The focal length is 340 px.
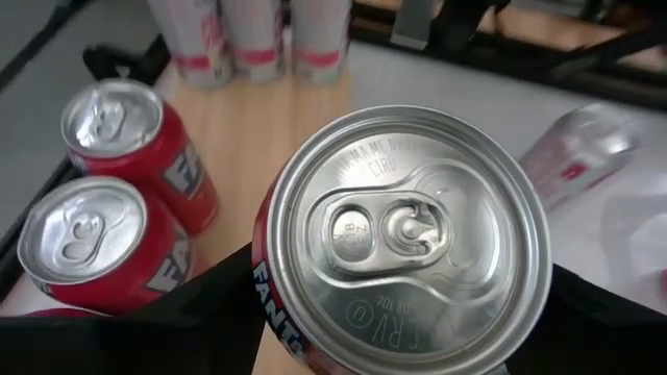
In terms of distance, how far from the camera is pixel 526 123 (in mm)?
442

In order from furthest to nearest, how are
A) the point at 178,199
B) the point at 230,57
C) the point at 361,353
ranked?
1. the point at 230,57
2. the point at 178,199
3. the point at 361,353

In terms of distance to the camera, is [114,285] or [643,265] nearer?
[114,285]

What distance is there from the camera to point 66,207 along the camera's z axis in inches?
6.21

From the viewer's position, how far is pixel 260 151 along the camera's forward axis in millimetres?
330

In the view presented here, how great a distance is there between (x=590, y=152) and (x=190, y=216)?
0.320m

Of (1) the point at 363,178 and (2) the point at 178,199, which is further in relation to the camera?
(2) the point at 178,199

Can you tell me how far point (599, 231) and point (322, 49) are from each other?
0.363m

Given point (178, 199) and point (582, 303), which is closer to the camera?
point (582, 303)

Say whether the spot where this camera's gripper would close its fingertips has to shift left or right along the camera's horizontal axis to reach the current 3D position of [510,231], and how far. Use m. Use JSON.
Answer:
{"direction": "right", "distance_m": 0.023}

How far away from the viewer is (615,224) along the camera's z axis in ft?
1.248

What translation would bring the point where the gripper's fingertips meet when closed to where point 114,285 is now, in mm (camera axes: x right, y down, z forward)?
(-110, 23, 40)

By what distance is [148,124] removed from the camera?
18.6cm

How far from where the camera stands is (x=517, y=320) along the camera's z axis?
0.060 m

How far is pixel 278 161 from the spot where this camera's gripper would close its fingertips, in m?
0.233

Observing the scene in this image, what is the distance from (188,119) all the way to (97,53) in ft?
0.554

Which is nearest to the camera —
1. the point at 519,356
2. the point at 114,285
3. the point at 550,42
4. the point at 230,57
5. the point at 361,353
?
the point at 361,353

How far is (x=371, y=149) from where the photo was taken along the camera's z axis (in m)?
0.067

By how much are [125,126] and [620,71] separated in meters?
0.631

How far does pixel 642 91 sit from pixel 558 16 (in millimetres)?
186

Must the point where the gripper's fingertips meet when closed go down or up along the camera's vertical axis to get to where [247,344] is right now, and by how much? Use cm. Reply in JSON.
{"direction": "down", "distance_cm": 1.9}

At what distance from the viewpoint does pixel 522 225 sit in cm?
6.4

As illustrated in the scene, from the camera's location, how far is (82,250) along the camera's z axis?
0.150 metres

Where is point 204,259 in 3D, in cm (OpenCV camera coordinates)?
(-10.7, 5.6, 27.3)

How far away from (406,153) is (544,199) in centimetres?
32.1

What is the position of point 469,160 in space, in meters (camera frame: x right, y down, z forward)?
(0.026, -0.006, 0.067)

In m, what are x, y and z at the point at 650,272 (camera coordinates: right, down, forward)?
(0.335, 0.086, 0.356)
